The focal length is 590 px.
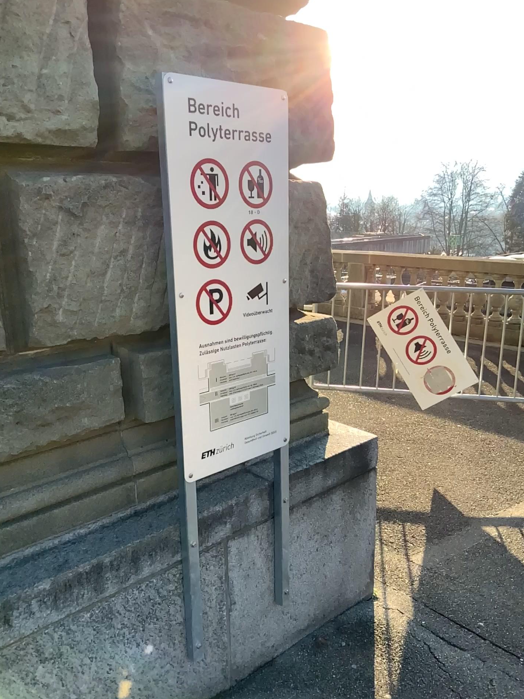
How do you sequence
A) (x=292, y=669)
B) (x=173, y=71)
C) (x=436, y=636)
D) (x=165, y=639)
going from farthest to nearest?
1. (x=436, y=636)
2. (x=292, y=669)
3. (x=165, y=639)
4. (x=173, y=71)

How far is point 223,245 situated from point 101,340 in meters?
0.43

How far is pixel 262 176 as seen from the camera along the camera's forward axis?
5.61 ft

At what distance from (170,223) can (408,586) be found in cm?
196

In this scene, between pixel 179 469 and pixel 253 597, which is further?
pixel 253 597

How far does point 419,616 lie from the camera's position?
241 centimetres

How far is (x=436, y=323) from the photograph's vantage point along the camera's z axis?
14.2ft

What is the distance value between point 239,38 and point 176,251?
0.75 metres

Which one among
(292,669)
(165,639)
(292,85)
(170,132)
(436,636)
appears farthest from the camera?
(436,636)

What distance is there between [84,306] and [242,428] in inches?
23.7

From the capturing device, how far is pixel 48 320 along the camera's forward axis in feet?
5.08

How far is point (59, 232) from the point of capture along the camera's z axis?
153 cm

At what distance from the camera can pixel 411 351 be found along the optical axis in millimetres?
4386

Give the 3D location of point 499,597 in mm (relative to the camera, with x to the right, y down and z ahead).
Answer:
(1026, 1069, 2548)

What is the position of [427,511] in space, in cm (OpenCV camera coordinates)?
(93, 90, 329)

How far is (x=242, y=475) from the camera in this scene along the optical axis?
195 cm

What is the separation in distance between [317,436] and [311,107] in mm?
1219

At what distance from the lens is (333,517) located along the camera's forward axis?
225cm

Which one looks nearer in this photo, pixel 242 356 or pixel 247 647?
pixel 242 356

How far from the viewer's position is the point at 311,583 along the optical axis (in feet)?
7.38

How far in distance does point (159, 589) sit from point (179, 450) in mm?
461

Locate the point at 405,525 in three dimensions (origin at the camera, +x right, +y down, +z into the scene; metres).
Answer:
(0.77, 0.94, 3.15)

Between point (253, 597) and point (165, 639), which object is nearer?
point (165, 639)
